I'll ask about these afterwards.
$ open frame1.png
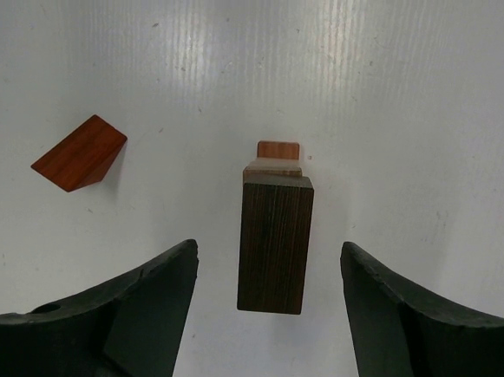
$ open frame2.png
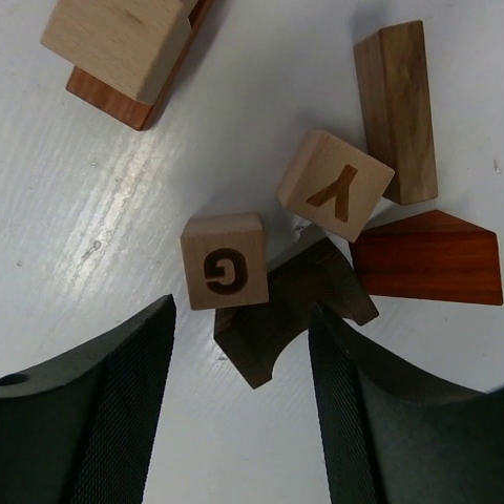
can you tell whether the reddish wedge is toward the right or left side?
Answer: Right
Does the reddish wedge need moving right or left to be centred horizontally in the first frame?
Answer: Right
